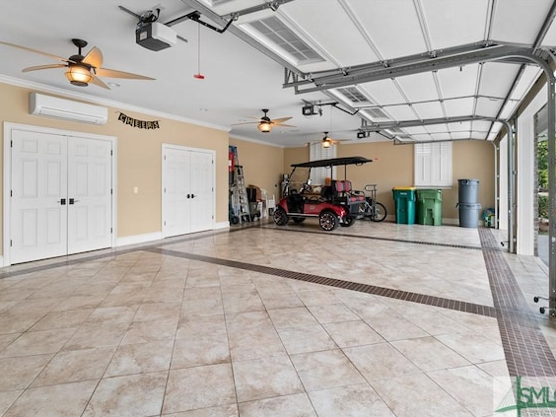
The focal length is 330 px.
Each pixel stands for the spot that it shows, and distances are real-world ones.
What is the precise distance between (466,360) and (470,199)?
8.38 m

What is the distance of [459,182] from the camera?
955 cm

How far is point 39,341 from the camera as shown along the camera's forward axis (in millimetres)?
2680

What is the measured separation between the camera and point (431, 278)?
172 inches

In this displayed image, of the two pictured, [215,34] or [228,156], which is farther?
[228,156]

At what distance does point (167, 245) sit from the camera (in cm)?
688

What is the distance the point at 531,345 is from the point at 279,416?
2156 millimetres

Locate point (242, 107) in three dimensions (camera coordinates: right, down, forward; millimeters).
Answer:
(-779, -2184, 7104)

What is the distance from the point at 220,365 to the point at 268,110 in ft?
19.7

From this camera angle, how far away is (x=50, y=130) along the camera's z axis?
18.7 ft

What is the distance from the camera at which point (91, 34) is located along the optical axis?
376cm

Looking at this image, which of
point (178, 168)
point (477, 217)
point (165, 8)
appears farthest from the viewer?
point (477, 217)

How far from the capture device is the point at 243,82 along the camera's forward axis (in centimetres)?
535

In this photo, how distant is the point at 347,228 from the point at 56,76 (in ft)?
24.3

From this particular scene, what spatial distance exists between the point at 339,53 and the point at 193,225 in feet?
20.5

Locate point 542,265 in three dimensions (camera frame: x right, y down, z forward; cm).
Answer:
(412, 89, 508)

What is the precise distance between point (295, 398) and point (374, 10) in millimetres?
2850

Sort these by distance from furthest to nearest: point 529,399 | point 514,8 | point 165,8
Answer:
point 165,8 > point 514,8 > point 529,399

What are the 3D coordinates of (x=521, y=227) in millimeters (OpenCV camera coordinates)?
(4248, 325, 5682)

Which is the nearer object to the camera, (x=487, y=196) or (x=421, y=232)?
(x=421, y=232)

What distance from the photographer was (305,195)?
9896mm

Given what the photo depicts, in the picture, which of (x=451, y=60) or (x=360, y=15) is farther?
(x=451, y=60)

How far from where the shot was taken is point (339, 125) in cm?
897
